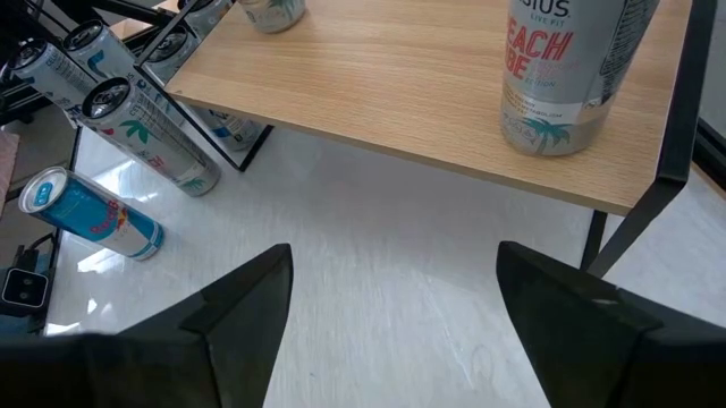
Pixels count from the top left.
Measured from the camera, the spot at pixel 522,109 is 19.6 cm away.
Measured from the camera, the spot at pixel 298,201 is 43.9 cm away.
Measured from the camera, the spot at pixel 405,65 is 28.7 cm away.
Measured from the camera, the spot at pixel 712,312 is 28.4 cm away.
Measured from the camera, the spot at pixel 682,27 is 23.6 cm away.
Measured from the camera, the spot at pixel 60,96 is 48.2 cm away.
